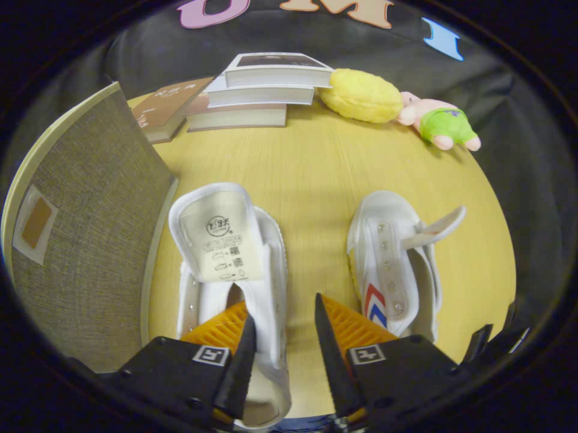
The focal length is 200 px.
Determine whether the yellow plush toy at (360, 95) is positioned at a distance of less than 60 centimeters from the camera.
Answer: Yes
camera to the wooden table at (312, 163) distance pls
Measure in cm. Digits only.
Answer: 26.3
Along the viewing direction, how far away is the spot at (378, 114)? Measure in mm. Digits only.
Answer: 289
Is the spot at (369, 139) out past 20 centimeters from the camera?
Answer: Yes
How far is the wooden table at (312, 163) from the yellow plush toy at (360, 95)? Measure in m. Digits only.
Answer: 0.178
